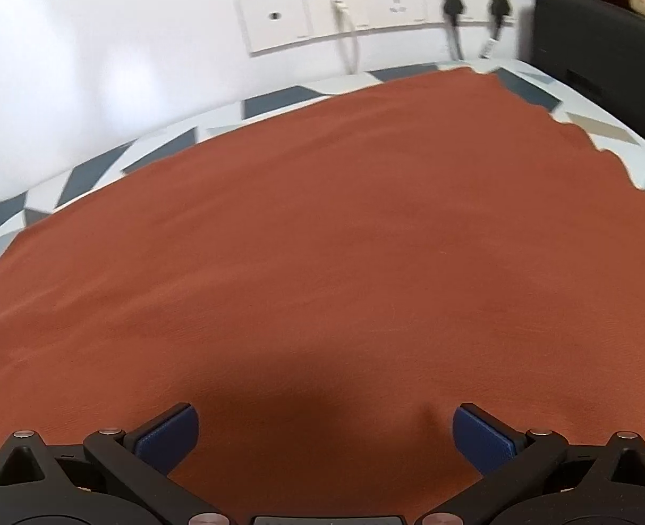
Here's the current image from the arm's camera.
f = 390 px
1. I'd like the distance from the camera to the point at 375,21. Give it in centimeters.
That's 48 cm.
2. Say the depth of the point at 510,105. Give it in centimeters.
That's 39 cm.
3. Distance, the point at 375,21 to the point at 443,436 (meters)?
Close to 0.53 m.
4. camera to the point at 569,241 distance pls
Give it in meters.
It's roughly 0.24 m from the lens.
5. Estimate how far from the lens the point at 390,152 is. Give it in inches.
Roughly 13 in from the viewpoint.
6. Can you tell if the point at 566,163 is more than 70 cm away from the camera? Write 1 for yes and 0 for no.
0
